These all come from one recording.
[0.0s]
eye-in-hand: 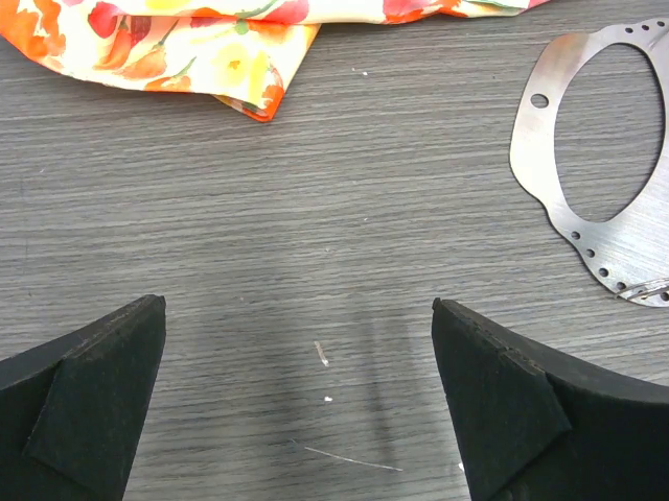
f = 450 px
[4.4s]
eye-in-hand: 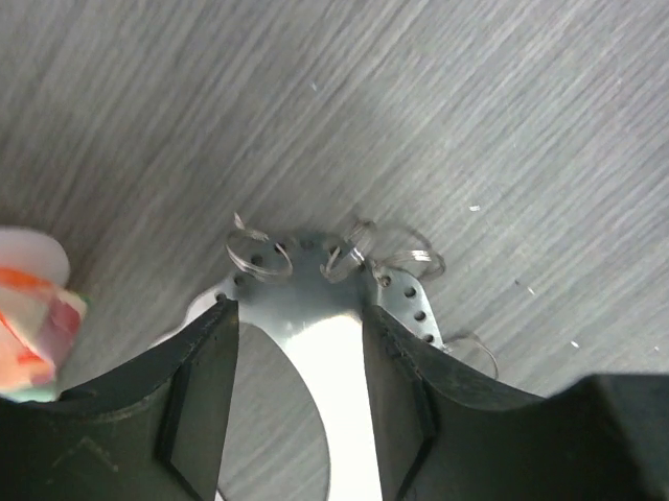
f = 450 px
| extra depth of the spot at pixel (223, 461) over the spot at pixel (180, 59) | 5 centimeters |
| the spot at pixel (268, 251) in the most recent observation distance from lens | 15 centimeters |
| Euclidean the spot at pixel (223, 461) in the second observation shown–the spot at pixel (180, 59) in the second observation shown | 15 centimeters |
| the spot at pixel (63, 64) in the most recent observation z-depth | 13 centimeters |
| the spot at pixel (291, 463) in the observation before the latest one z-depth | 17 centimeters |
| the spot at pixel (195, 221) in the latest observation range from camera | 15 centimeters |
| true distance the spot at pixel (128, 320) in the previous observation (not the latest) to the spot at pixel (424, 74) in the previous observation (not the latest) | 19 centimeters |
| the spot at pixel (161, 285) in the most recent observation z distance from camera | 16 centimeters |
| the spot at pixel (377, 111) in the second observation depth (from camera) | 14 centimeters |
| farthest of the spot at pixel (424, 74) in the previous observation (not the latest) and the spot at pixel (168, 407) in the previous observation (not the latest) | the spot at pixel (424, 74) in the previous observation (not the latest) |
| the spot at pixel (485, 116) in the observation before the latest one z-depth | 23 centimeters |
